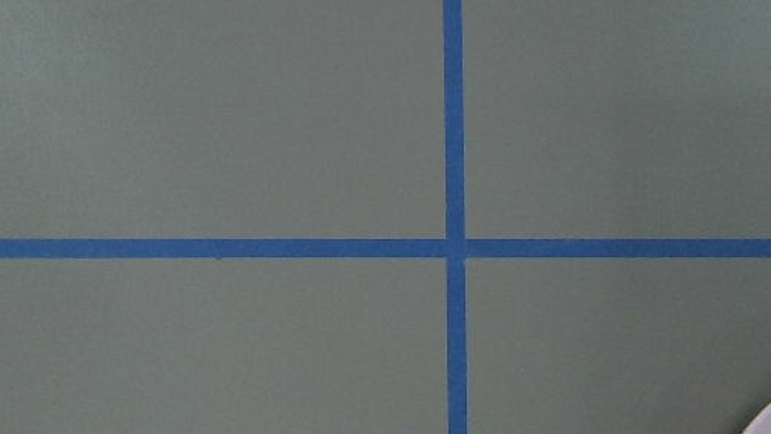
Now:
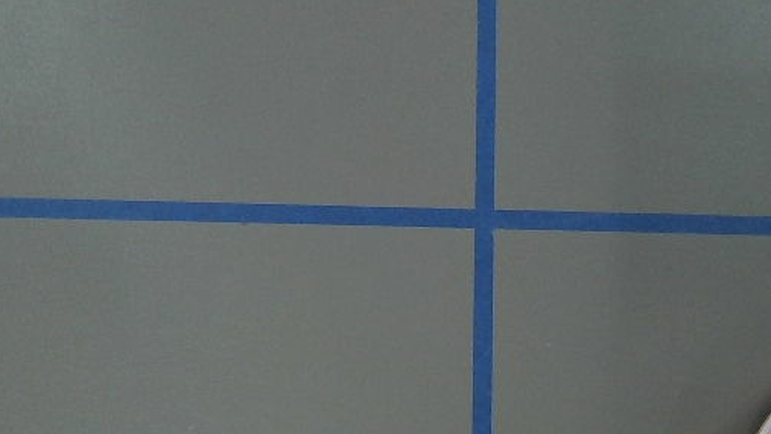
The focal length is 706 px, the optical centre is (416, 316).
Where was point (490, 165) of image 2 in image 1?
[460, 194]
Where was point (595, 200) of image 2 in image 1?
[564, 226]
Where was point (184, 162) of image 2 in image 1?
[158, 199]
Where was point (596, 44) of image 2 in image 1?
[562, 73]
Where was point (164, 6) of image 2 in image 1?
[136, 47]
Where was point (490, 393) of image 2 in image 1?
[466, 420]
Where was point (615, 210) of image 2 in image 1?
[584, 236]
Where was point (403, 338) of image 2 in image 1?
[379, 368]
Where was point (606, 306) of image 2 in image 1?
[577, 331]
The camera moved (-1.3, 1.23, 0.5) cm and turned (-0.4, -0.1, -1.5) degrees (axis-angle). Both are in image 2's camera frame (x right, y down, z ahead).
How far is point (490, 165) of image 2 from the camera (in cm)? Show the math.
Same point in image 1: (460, 194)
Lens distortion: small
With the camera's turn undone = (460, 194) rotated by (0.4, 0.1, 1.5) degrees = (465, 190)
Parallax in x = 465 - 490 = -25 px
Pixels from centre = 465 - 416 = 49 px
Depth = (focal length * move right - pixels from centre * move ahead) / parallax = (706 * (-1.3) - 49 * 0.5) / (-25) = (-917.8 - 24.5) / (-25) = -942.3 / (-25) = 37.7 cm
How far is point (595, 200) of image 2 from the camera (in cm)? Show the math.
Same point in image 1: (564, 226)
Lens distortion: small
With the camera's turn undone = (564, 226) rotated by (0.4, 0.1, 1.5) degrees = (568, 225)
Parallax in x = 568 - 595 = -27 px
Pixels from centre = 568 - 416 = 152 px
Depth = (focal length * move right - pixels from centre * move ahead) / parallax = (706 * (-1.3) - 152 * 0.5) / (-27) = (-917.8 - 76) / (-27) = -993.8 / (-27) = 36.8 cm
